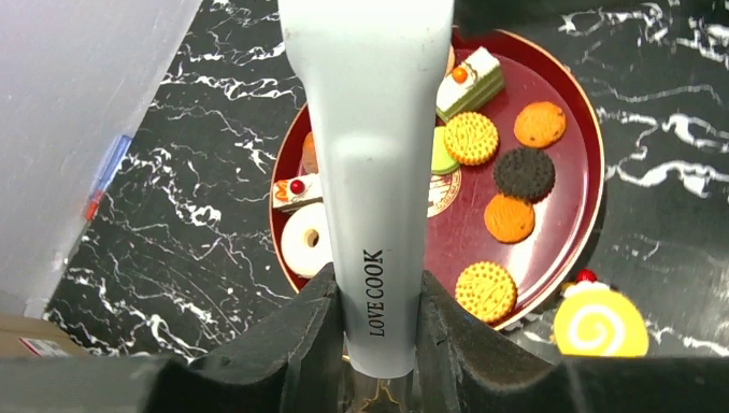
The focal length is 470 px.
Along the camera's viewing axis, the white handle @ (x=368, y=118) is 7.4 centimetres out.
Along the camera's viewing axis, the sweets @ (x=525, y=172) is 38.3 centimetres out.
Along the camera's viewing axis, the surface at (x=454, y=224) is 40.2 centimetres out.
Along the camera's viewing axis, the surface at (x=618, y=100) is 38.2 centimetres out.
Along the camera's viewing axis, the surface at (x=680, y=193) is 34.0 centimetres out.
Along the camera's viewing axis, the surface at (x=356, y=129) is 7.6 centimetres out.
